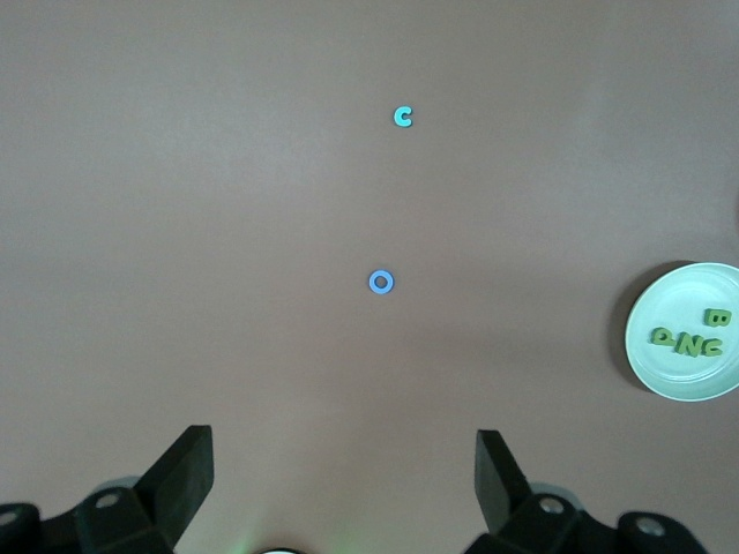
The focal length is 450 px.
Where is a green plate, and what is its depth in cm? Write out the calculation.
Pixel: (684, 320)
Opposite edges: (681, 267), (681, 399)
Span in the image = 399 - 267 = 132 px
Actual span: about 18.8 cm
Depth = focal length * actual span / span in the image = 450 * 18.8 / 132 = 64.1 cm
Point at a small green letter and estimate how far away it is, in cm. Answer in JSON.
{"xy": [717, 317], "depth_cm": 61.9}
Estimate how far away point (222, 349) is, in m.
0.64
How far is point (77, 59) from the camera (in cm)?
57.9
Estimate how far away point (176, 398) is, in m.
0.66
